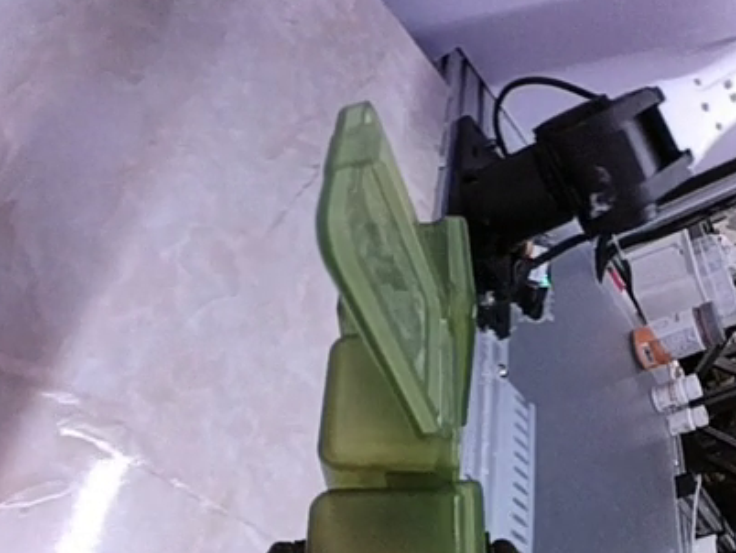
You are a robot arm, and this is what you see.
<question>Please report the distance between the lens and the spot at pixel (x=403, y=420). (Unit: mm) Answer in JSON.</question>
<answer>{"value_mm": 90}</answer>
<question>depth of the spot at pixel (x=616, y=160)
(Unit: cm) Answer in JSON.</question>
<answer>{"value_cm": 38.0}</answer>
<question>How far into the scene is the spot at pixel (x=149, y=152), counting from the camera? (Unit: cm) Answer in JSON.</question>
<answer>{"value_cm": 24.1}</answer>
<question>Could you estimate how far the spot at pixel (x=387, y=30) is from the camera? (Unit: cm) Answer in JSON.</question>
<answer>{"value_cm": 48.6}</answer>
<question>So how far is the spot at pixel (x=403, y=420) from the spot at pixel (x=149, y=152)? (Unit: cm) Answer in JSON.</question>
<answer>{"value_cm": 18.9}</answer>
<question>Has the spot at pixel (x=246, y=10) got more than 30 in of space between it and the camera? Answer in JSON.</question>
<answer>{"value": false}</answer>
